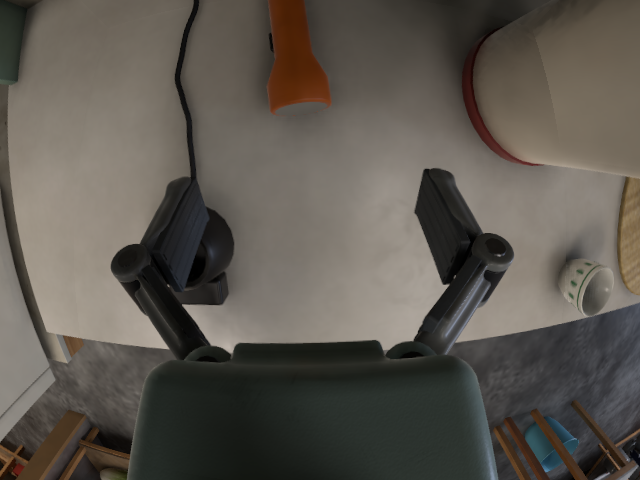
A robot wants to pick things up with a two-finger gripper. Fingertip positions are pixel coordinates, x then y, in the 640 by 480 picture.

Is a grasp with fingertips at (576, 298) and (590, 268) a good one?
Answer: No

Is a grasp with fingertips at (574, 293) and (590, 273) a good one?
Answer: No

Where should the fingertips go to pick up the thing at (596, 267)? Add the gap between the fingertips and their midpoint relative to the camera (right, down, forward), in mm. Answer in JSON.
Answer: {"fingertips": [[567, 313], [597, 252]], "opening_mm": 89, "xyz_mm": [340, 56, 302]}

